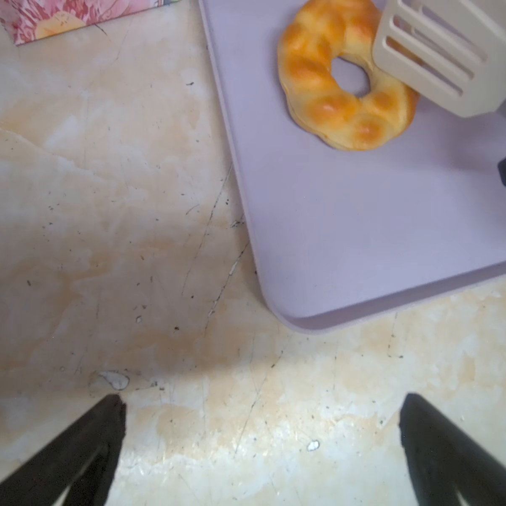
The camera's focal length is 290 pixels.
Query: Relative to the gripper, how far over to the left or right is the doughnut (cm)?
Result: right: 5.1 cm
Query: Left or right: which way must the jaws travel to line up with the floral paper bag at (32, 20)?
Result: left
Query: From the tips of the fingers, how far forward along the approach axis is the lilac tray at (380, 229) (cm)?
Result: 12.7 cm
